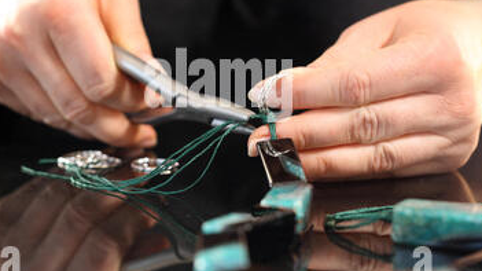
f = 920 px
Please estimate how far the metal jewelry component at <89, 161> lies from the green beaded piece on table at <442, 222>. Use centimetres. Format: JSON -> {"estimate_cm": 18.2}
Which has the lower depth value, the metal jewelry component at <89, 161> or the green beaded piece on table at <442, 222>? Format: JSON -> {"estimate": "green beaded piece on table"}
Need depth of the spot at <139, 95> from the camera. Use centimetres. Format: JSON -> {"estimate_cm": 45.9}
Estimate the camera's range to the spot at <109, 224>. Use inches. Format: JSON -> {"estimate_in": 13.8}
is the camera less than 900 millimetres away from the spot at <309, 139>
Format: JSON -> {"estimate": true}
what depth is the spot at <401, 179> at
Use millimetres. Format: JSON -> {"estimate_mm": 402}
